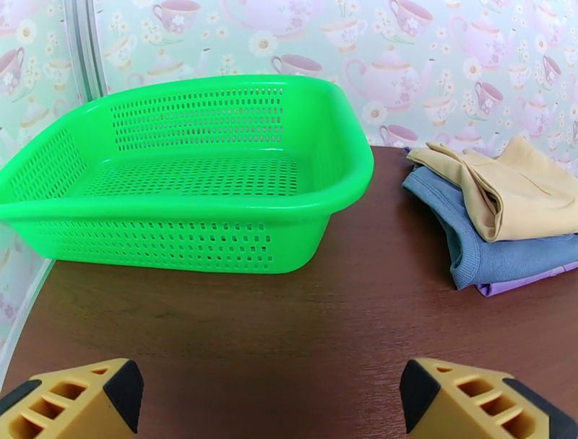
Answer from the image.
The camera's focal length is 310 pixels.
sideways move needed to align with the tan cloth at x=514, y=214, in centimeters?
18.8 to the right
Tell me how far into the scene the tan cloth sits, measured from the camera. Answer in centimeters. Just the number.
18.2
Which way, up or down in the wrist camera picture, should the jaws move so they point straight at the tan cloth?
up
